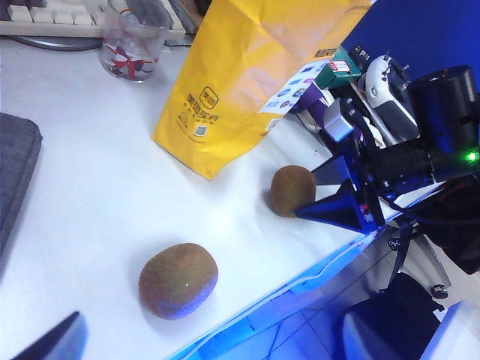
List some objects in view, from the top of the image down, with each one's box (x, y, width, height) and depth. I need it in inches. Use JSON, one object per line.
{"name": "clear glass cup", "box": [100, 0, 72, 82], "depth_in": 16.7}
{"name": "yellow paper bag", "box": [152, 0, 218, 179], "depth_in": 12.1}
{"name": "white keyboard", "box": [0, 0, 185, 40], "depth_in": 16.8}
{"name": "green box", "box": [314, 47, 48, 42], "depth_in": 22.9}
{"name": "white game controller", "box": [358, 55, 60, 87], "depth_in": 25.1}
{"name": "dark gray laptop sleeve", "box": [0, 113, 42, 143], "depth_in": 12.8}
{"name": "black office chair", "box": [388, 176, 92, 123], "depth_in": 48.6}

